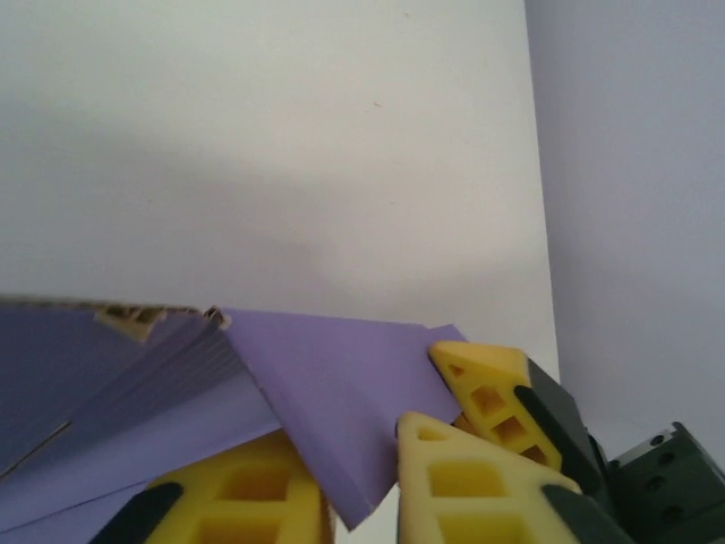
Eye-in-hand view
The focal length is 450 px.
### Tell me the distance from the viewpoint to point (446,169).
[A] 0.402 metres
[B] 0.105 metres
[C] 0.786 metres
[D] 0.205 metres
A

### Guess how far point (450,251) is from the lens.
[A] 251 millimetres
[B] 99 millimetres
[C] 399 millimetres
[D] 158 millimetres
C

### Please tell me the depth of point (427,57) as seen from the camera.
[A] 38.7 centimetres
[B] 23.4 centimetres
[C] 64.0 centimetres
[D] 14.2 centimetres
A

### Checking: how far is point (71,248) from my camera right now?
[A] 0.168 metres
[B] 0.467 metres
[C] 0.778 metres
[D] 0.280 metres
A

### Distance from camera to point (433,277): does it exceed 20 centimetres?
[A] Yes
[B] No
A

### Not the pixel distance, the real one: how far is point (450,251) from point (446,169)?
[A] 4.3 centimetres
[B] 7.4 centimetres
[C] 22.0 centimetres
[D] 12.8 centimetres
B

